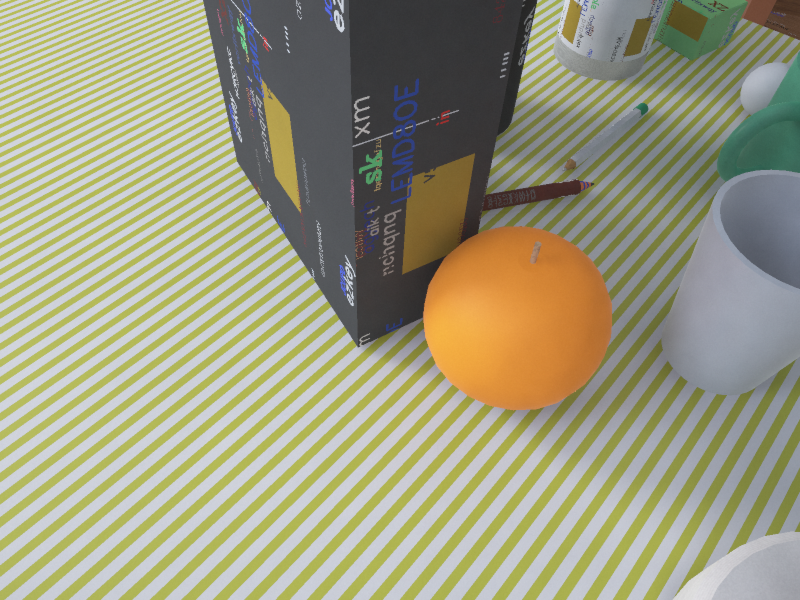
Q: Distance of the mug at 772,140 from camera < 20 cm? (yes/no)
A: no
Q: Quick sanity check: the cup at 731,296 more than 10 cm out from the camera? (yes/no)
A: yes
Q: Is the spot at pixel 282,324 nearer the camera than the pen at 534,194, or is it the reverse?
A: spot at pixel 282,324
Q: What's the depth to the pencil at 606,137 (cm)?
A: 40.9
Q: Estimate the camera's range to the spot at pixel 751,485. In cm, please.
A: 27.5
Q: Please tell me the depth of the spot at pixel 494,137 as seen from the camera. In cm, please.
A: 24.9
